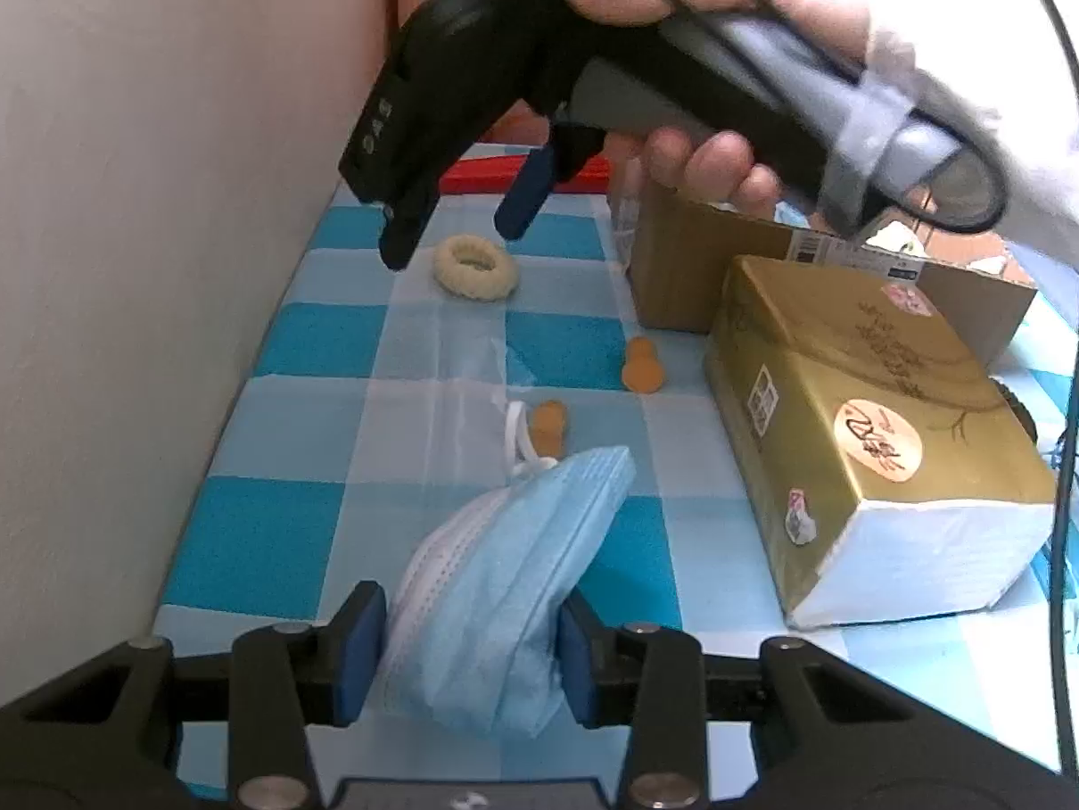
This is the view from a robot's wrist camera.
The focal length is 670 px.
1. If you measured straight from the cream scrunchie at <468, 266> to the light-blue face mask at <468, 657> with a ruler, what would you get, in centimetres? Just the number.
22.6
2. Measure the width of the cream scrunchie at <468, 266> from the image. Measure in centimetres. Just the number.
4.2
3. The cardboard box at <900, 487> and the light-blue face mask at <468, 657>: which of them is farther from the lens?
cardboard box
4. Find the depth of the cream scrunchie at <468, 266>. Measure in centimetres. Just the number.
31.5
